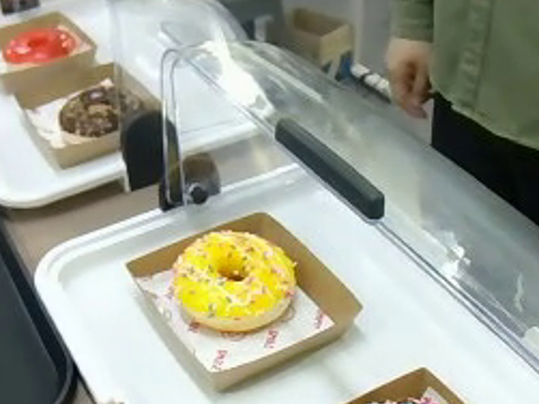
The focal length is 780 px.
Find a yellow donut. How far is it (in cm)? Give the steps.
Pixel: (232, 280)
Edge pixels: (175, 280), (295, 280)
Size in pixels = 295 − 175 = 120 px
True size ≈ 8.8 cm
Distance = focal length × true size / size in pixels = 780 × 8.8 / 120 = 57.2 cm
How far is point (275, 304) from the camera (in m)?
0.555
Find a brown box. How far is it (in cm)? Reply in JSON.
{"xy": [318, 284], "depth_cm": 58.4}
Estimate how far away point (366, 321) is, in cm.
56.3
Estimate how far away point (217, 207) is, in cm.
67.4
